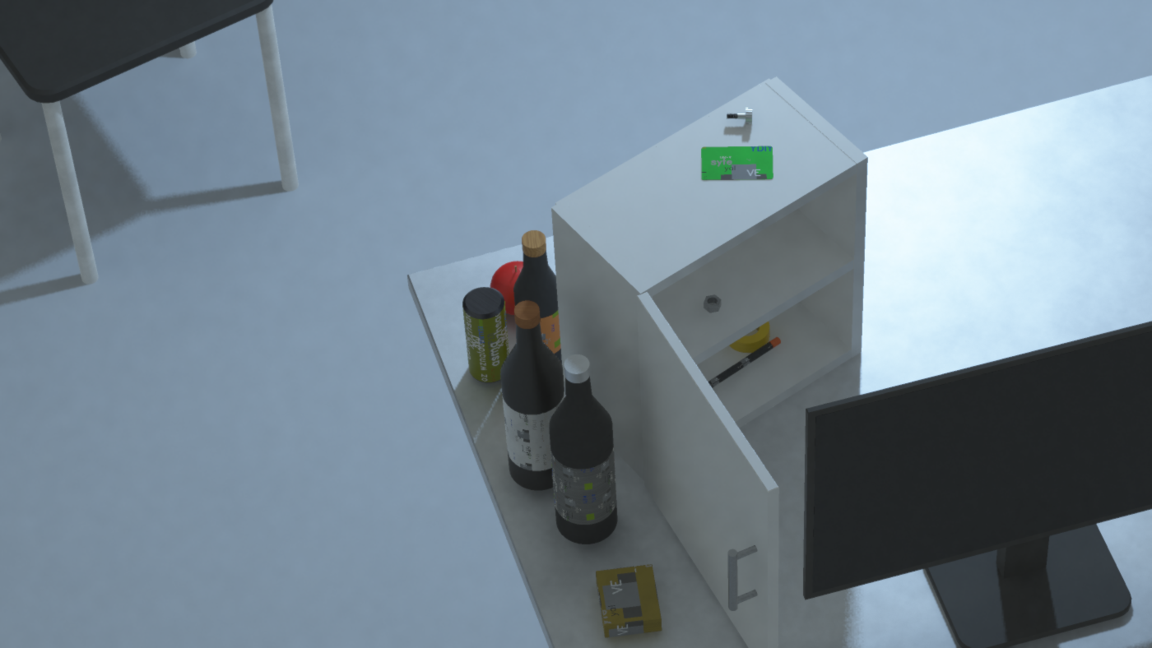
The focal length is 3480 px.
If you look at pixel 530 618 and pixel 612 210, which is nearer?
pixel 612 210

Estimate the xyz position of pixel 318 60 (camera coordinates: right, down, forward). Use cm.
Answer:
(-45.1, -46.3, 610.2)

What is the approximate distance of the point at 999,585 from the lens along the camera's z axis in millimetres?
4188

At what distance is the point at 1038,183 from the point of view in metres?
4.622

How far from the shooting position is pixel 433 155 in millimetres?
5941

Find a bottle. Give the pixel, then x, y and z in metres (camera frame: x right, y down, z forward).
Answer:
(530, 400), at (-0.055, 0.093, 4.188)

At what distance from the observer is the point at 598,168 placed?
5907mm

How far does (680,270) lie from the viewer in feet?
13.343

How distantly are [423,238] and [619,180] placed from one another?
5.534ft

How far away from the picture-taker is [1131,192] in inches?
181.33

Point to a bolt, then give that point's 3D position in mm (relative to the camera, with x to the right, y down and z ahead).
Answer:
(742, 116), at (202, -251, 4205)

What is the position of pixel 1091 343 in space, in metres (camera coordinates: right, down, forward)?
(0.575, 0.022, 3.877)

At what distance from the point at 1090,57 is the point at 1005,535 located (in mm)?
2084

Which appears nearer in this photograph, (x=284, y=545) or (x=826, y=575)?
(x=826, y=575)

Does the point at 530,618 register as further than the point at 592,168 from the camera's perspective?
No

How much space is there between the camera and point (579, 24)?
6133mm

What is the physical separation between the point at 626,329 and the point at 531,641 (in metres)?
1.247

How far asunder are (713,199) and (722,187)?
0.070 feet

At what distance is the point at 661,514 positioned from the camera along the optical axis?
168.94 inches
